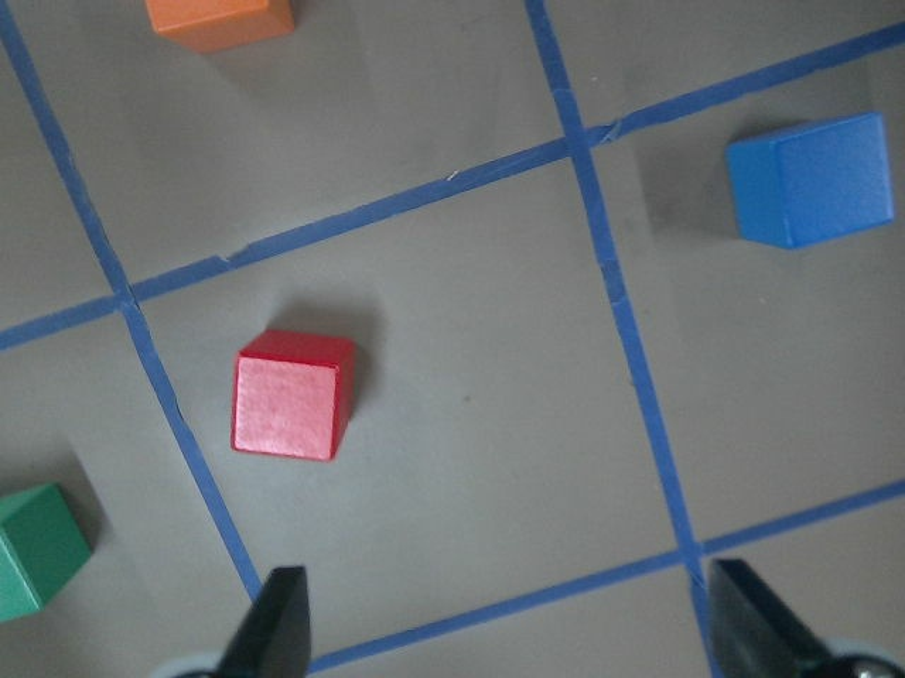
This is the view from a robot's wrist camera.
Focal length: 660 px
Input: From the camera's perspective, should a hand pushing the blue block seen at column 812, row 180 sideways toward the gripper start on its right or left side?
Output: right
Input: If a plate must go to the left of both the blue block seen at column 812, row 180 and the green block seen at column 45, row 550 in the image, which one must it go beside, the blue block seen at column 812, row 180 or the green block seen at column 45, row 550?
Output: the green block
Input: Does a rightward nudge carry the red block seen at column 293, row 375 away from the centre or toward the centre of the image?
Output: toward the centre
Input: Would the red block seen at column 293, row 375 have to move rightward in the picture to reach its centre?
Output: yes
